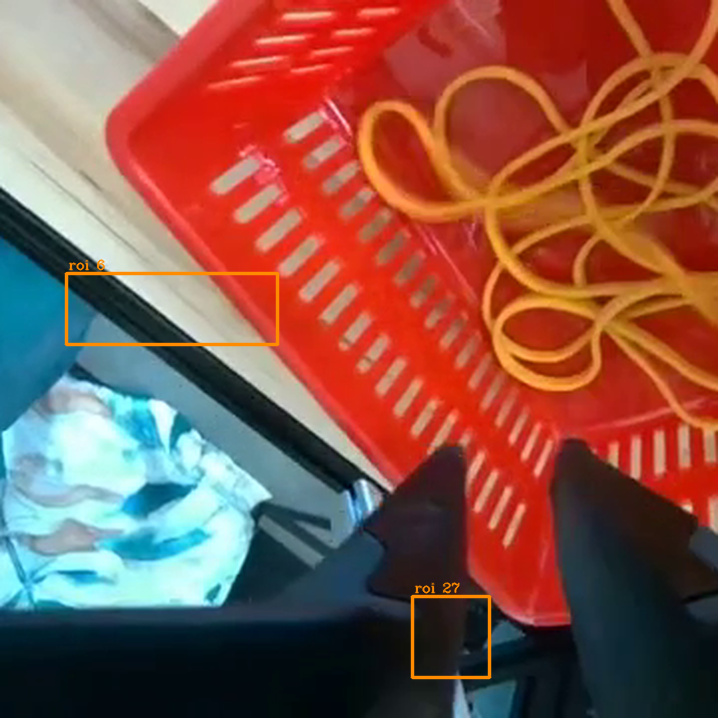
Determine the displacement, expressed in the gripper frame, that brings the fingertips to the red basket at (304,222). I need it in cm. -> 4.5 cm left; 3.4 cm up; 5.2 cm forward.
